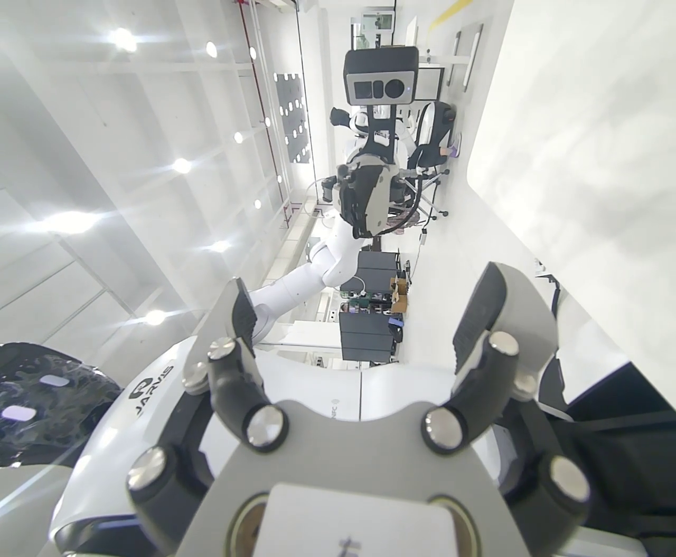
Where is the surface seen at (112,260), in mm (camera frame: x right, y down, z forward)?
(-4056, -5, 3885)

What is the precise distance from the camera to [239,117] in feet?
19.270

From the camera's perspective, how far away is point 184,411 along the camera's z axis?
0.072 m

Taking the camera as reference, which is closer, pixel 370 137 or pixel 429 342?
pixel 370 137

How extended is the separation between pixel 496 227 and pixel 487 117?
4.496ft

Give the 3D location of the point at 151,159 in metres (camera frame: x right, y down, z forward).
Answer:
(-3.670, -1.809, 4.189)

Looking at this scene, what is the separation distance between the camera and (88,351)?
367.6 centimetres

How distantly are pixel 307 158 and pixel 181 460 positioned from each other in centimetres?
812.7

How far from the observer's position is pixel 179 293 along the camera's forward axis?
478.2 centimetres

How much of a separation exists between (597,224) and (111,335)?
19.269ft

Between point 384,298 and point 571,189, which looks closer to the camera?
point 571,189

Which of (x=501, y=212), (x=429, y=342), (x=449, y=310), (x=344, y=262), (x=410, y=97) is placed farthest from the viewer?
(x=429, y=342)

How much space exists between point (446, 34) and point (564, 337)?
353.8cm

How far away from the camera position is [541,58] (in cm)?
36.1

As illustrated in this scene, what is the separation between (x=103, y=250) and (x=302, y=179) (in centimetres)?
516.9

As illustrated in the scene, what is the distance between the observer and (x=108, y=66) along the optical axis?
11.292 feet

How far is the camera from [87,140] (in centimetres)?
338.7

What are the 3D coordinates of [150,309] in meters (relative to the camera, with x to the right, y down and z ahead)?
(-3.927, 0.931, 4.446)

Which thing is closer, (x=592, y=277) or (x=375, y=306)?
(x=592, y=277)

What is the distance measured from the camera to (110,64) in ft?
11.381

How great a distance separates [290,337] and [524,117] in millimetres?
6485

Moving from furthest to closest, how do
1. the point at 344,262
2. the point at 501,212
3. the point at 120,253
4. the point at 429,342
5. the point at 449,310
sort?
the point at 120,253, the point at 429,342, the point at 449,310, the point at 344,262, the point at 501,212

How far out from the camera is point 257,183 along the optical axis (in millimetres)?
6677
